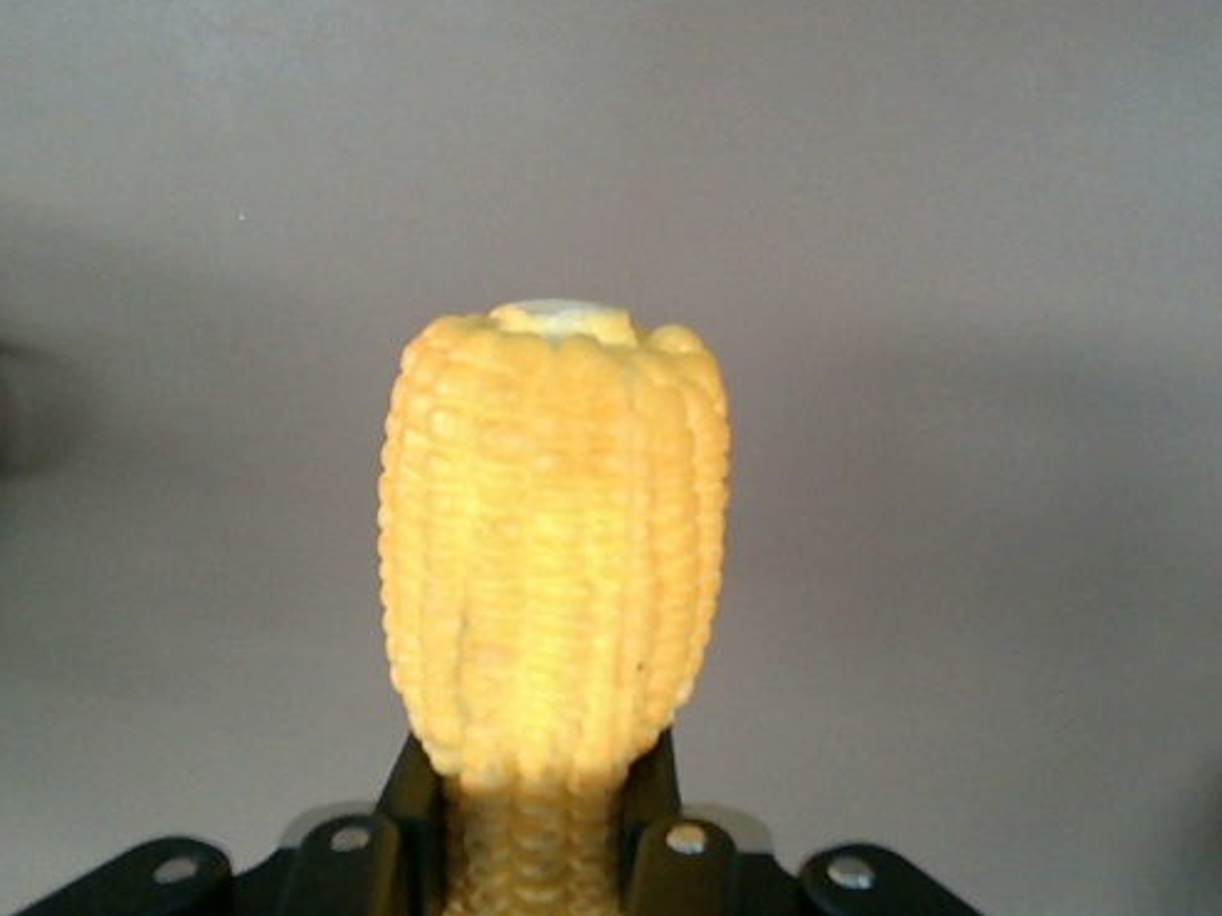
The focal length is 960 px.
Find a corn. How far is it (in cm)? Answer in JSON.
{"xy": [551, 480], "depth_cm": 11.8}
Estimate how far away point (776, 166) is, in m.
0.42
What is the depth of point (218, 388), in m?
0.47
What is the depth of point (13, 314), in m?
0.47
